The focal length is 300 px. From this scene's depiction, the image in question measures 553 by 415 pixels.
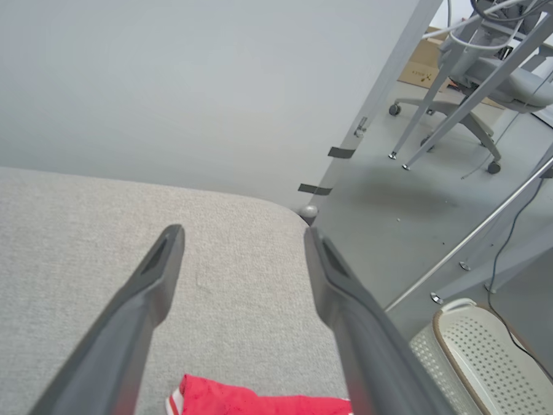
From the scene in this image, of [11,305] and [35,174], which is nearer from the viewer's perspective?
[11,305]

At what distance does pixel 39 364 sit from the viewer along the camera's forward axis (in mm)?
199

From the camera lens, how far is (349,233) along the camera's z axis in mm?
1062

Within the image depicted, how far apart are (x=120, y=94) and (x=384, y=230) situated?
0.959m

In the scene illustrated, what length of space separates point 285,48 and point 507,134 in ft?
7.706

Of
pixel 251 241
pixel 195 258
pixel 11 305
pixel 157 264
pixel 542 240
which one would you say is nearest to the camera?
pixel 157 264

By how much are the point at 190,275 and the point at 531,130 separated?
9.730ft

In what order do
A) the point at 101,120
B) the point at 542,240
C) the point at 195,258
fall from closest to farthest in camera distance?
the point at 195,258
the point at 101,120
the point at 542,240

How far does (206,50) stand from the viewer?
419 millimetres

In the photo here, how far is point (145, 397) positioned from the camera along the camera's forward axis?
21.4cm

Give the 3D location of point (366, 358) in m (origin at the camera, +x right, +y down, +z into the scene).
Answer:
(0.019, 0.033, 0.069)

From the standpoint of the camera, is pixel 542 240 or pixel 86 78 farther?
pixel 542 240

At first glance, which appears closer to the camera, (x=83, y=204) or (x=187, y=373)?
(x=187, y=373)

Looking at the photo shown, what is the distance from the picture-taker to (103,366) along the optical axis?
0.056 meters

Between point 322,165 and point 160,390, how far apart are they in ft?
1.505

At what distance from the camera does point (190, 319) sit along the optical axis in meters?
0.270

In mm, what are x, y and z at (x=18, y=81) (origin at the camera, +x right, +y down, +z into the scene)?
(-407, -201, 414)

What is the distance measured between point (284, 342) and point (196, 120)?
0.370 metres

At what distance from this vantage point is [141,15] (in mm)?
377

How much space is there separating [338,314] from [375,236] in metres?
1.057

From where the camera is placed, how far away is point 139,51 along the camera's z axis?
1.338 feet

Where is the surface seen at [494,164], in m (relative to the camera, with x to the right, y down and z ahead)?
(1.105, -0.220, 1.681)

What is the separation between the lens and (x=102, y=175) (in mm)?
551
